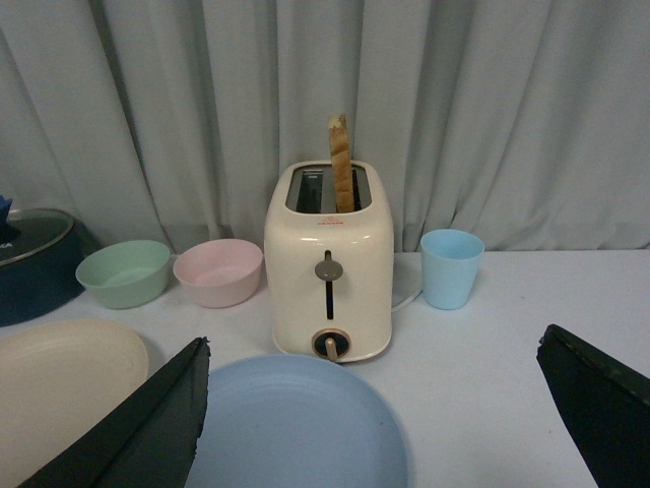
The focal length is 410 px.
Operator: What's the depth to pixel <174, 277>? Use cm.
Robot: 58.2 cm.
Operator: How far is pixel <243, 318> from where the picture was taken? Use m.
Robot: About 0.505 m.
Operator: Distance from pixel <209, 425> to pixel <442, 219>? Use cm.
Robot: My estimate is 40.0 cm.
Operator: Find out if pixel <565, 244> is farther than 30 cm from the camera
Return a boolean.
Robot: true
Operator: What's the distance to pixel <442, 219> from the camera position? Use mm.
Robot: It's about 577 mm away.
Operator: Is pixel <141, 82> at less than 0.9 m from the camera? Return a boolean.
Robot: true
